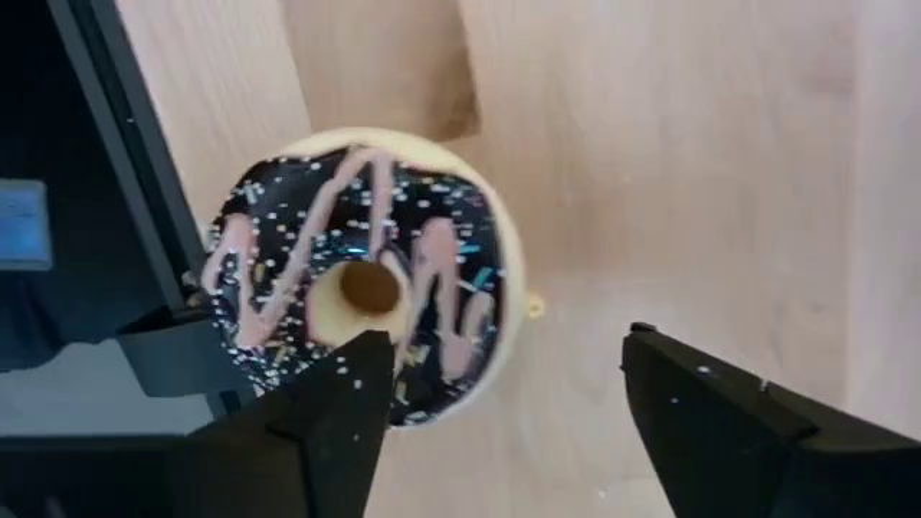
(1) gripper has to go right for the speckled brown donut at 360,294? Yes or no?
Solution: No
